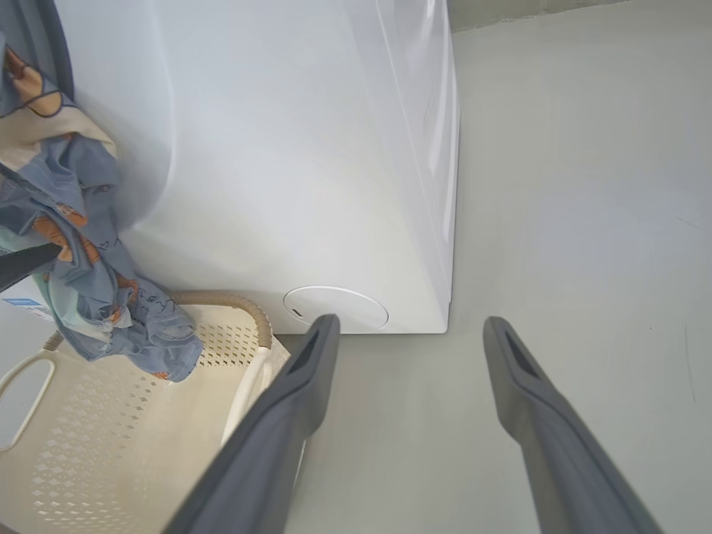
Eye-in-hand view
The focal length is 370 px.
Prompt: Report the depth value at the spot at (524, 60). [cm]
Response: 64.5 centimetres.

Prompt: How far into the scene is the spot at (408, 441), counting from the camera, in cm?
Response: I'd say 33.8 centimetres.

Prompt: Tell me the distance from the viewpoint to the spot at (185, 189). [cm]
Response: 25.0 centimetres from the camera.

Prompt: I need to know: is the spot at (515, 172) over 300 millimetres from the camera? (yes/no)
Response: Yes

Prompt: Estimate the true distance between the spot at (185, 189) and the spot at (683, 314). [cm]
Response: About 43.7 centimetres, straight-line.

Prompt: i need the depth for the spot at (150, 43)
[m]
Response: About 0.182 metres from the camera.

